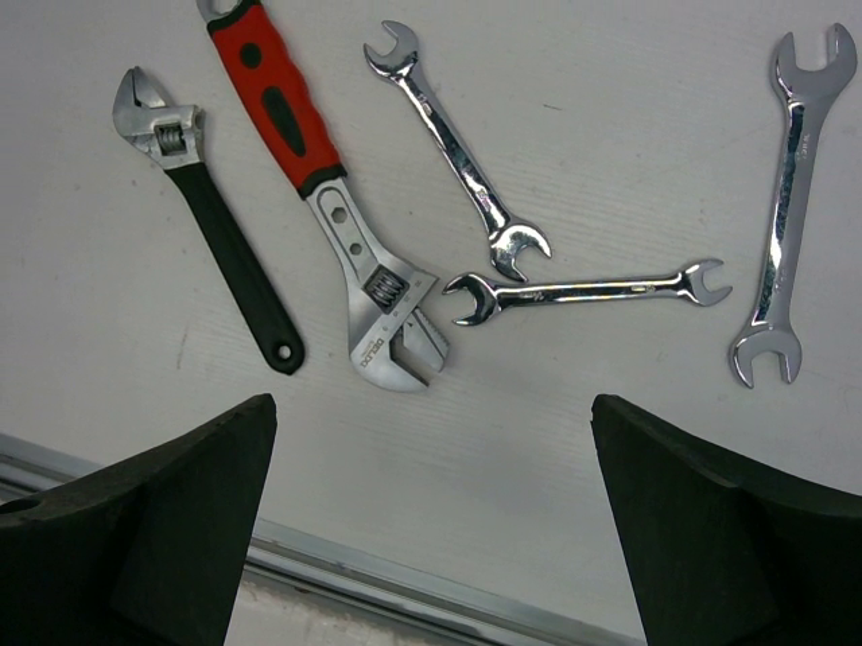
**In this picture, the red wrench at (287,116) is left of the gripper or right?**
Left

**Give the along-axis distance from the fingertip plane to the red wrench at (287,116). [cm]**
18.6 cm

